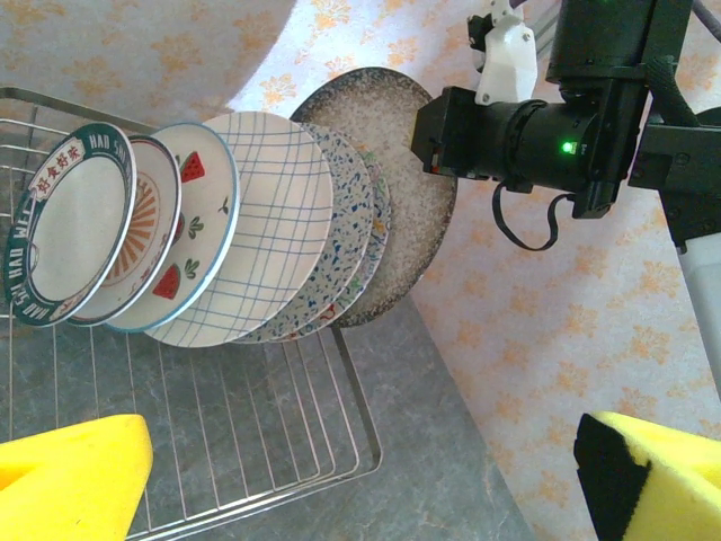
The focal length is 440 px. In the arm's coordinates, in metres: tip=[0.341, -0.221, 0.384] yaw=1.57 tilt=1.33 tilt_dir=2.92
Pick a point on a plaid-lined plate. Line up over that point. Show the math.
Plaid-lined plate: at (272, 220)
Where the gripper would land: below the image
Error right in the image ≈ 0.047 m
Error up in the image ≈ 0.297 m
Image right, in the arm's axes = (cos(yaw), sin(yaw)) = (cos(1.57), sin(1.57)) = (0.001, 1.000)
Image up, in the arm's axes = (-sin(yaw), cos(yaw)) = (-1.000, 0.001)
Move = error right × image right + error up × image up = 0.047 × (0.001, 1.000) + 0.297 × (-1.000, 0.001) = (-0.297, 0.047) m
New position = tip + move = (0.341, -0.221) + (-0.297, 0.047) = (0.044, -0.174) m
Length of the move = √((-0.297)² + 0.047²) = 0.301 m
Lined up before moving (within 0.02 m)? 0.301 ≥ 0.02, so no
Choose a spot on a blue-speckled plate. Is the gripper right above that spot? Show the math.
Blue-speckled plate: at (344, 241)
Where the gripper would land: below the image
Error right in the image ≈ 0.114 m
Error up in the image ≈ 0.290 m
Image right, in the arm's axes = (cos(yaw), sin(yaw)) = (cos(1.57), sin(1.57)) = (0.001, 1.000)
Image up, in the arm's axes = (-sin(yaw), cos(yaw)) = (-1.000, 0.001)
Move = error right × image right + error up × image up = 0.114 × (0.001, 1.000) + 0.290 × (-1.000, 0.001) = (-0.290, 0.114) m
New position = tip + move = (0.341, -0.221) + (-0.290, 0.114) = (0.051, -0.107) m
Length of the move = √((-0.290)² + 0.114²) = 0.312 m
Lined up (within 0.02 m)? 0.312 ≥ 0.02, so no
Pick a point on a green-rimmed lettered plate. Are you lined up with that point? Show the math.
Green-rimmed lettered plate: at (62, 231)
Where the gripper would land: below the image
Error right in the image ≈ -0.104 m
Error up in the image ≈ 0.263 m
Image right, in the arm's axes = (cos(yaw), sin(yaw)) = (cos(1.57), sin(1.57)) = (0.001, 1.000)
Image up, in the arm's axes = (-sin(yaw), cos(yaw)) = (-1.000, 0.001)
Move = error right × image right + error up × image up = -0.104 × (0.001, 1.000) + 0.263 × (-1.000, 0.001) = (-0.263, -0.104) m
New position = tip + move = (0.341, -0.221) + (-0.263, -0.104) = (0.078, -0.325) m
Length of the move = √((-0.263)² + (-0.104)²) = 0.283 m
Lined up (within 0.02 m)? 0.283 ≥ 0.02, so no
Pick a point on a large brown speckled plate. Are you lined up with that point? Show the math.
Large brown speckled plate: at (389, 140)
Where the gripper would land: below the image
Error right in the image ≈ 0.107 m
Error up in the image ≈ 0.370 m
Image right, in the arm's axes = (cos(yaw), sin(yaw)) = (cos(1.57), sin(1.57)) = (0.001, 1.000)
Image up, in the arm's axes = (-sin(yaw), cos(yaw)) = (-1.000, 0.001)
Move = error right × image right + error up × image up = 0.107 × (0.001, 1.000) + 0.370 × (-1.000, 0.001) = (-0.370, 0.107) m
New position = tip + move = (0.341, -0.221) + (-0.370, 0.107) = (-0.029, -0.114) m
Length of the move = √((-0.370)² + 0.107²) = 0.385 m
Lined up (within 0.02 m)? 0.385 ≥ 0.02, so no
